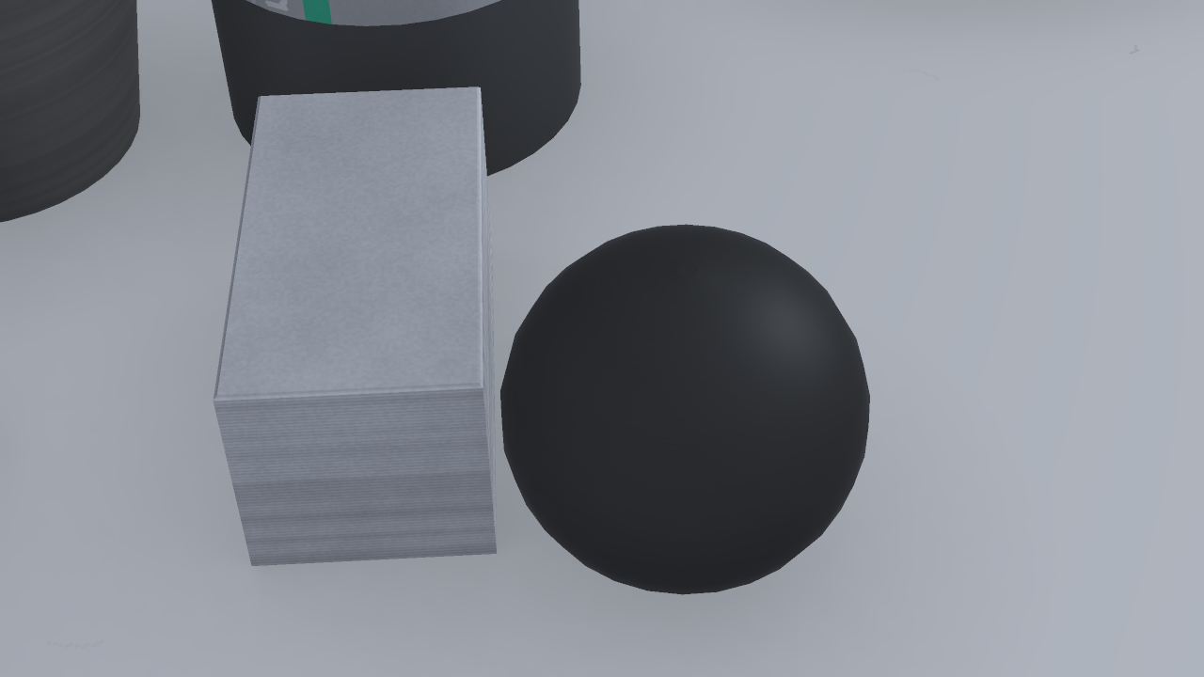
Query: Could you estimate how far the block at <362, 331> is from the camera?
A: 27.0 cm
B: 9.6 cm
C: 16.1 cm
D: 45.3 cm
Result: A
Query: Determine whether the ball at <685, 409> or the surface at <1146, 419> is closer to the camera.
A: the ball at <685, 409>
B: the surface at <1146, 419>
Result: A
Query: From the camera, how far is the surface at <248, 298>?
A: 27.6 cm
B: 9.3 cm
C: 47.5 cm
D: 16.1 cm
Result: A
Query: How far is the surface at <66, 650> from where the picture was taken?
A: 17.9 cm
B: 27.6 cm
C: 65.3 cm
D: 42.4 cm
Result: B
